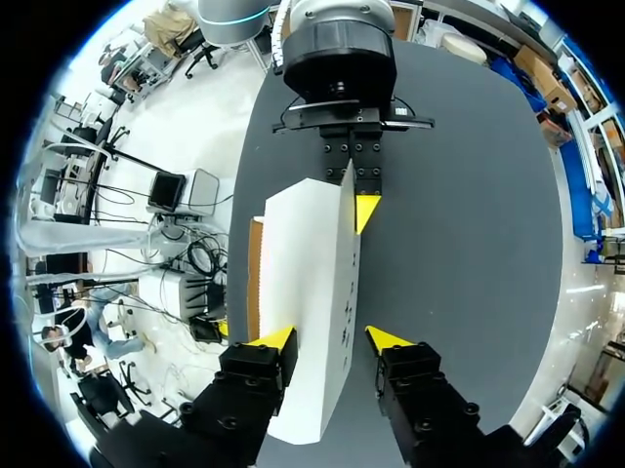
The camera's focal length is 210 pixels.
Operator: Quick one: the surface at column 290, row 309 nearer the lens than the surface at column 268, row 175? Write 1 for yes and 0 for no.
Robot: 1
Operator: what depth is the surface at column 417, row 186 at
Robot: approximately 277 mm
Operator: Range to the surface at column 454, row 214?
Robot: approximately 270 mm
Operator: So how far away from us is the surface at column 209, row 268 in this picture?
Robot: approximately 1000 mm
